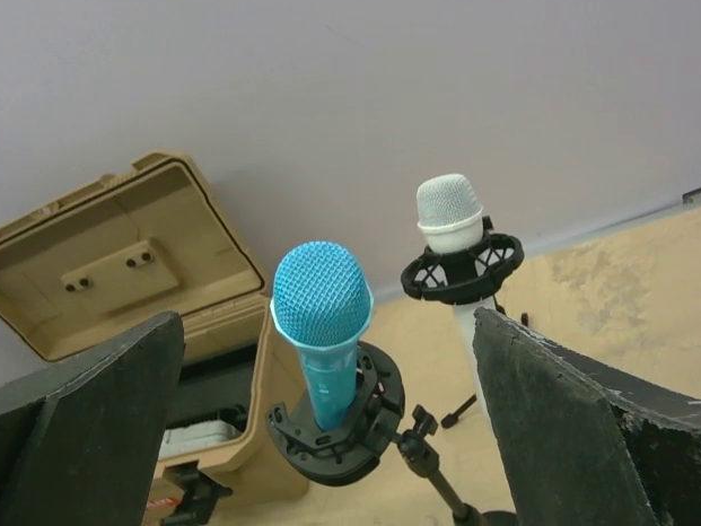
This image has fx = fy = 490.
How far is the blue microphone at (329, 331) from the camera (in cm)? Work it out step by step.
Actual span ≈ 4.0 cm
Endpoints: (295, 346), (372, 313)
Apparent span = √((372 − 295)² + (346 − 313)²) = 84 px
Depth = focal length × actual span / apparent span = 490 × 4.0 / 84 = 23.3 cm
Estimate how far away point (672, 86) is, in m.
0.617
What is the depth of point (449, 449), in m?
0.607
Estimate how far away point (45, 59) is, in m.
0.613
